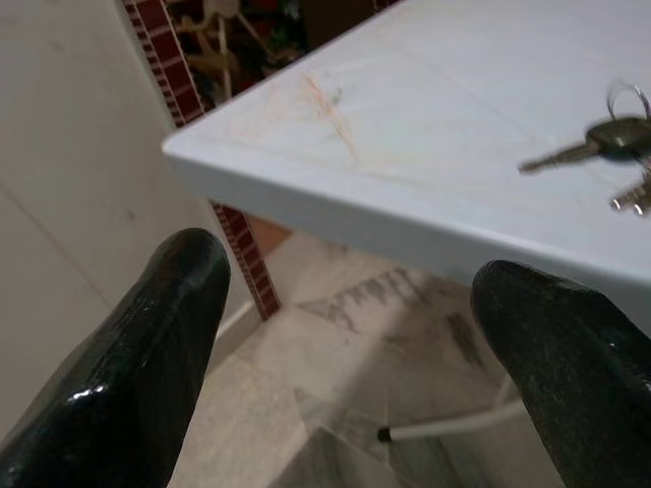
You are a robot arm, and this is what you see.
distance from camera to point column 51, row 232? Approx. 690 mm
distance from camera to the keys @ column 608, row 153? Approx. 236 mm
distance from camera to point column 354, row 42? Approx. 520 mm
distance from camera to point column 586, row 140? Approx. 246 mm
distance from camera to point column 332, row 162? Approx. 296 mm
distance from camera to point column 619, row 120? Approx. 239 mm
